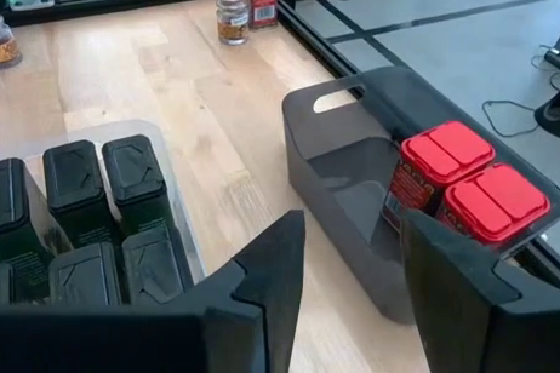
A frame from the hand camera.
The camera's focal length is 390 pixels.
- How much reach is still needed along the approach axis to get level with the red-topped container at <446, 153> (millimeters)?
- 176mm more.
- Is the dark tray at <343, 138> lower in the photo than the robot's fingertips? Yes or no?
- No.
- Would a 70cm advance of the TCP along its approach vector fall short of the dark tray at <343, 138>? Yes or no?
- no
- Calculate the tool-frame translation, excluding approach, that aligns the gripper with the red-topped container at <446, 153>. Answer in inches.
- Shift 3.4in to the right and 1.7in down.
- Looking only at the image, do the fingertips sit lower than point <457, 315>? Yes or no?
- No.
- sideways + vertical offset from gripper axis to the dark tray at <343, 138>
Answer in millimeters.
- It's 20mm to the right and 70mm down in the gripper's frame.
